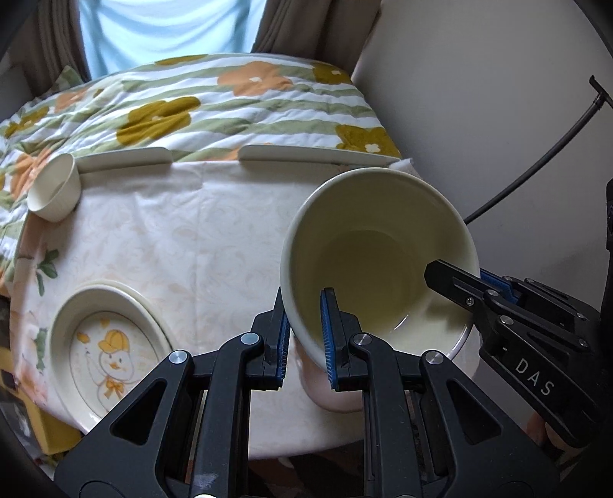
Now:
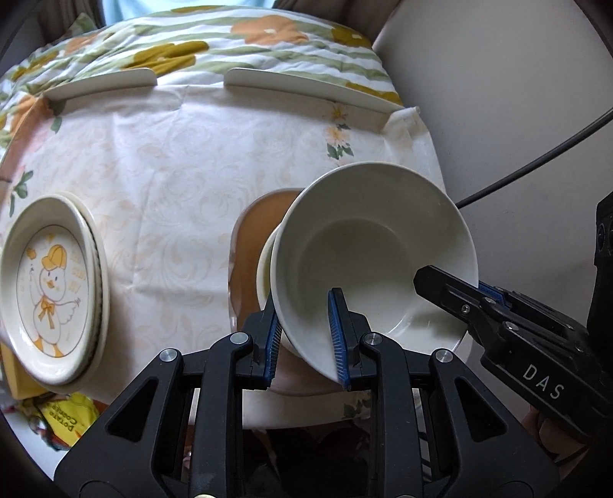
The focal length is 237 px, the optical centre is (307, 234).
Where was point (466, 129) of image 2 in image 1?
[451, 151]
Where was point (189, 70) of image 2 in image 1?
[187, 131]
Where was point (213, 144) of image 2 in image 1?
[243, 223]
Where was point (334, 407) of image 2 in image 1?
hidden
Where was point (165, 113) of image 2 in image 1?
[189, 193]
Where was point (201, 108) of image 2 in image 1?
[223, 187]
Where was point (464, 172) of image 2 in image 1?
[456, 192]
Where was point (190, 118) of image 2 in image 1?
[215, 198]
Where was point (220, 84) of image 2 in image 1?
[235, 160]
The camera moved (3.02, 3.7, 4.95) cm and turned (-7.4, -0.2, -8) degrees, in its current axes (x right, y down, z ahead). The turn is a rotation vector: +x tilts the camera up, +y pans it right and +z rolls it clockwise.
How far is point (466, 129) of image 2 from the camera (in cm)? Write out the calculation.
Same point in image 1: (451, 151)
Lens distortion: too large to triangulate
Estimated depth ~ 54.6 cm
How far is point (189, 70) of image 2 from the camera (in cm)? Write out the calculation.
Same point in image 1: (187, 131)
Lens distortion: too large to triangulate
Estimated depth ~ 45.8 cm
